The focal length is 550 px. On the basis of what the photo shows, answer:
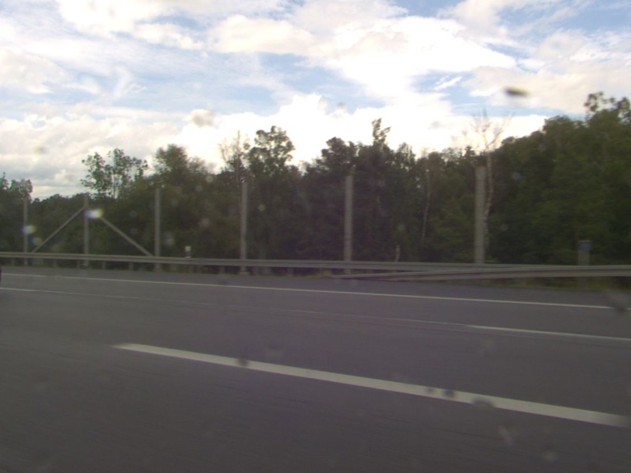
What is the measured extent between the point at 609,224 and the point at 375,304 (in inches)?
1688

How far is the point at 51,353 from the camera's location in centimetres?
707

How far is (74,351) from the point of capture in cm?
724

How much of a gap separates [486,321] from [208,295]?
711 cm

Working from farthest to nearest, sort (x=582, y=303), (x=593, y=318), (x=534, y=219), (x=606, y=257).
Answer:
1. (x=534, y=219)
2. (x=606, y=257)
3. (x=582, y=303)
4. (x=593, y=318)

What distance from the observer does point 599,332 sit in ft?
27.0

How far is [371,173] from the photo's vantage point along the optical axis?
54.1m

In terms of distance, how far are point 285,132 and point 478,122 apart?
23894 mm

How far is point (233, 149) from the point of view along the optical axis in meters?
68.5

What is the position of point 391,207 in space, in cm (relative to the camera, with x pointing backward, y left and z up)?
(-5940, -825, 306)

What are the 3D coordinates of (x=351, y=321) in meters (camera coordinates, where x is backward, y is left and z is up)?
(-9.61, -0.65, -1.42)

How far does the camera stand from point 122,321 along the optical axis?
31.5 ft

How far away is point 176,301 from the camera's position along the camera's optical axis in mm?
12444

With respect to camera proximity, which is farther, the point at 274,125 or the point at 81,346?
the point at 274,125

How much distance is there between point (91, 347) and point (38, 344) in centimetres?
87

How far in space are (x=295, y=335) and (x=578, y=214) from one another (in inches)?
1625

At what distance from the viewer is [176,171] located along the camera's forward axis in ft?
194

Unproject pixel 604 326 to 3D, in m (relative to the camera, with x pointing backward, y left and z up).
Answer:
(-8.79, -4.71, -1.40)

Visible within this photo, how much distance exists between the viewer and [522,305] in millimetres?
11727

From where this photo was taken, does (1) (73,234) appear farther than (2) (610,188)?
Yes

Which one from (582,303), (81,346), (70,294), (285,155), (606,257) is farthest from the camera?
(285,155)

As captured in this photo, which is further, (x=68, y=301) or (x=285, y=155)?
(x=285, y=155)

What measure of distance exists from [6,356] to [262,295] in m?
7.28
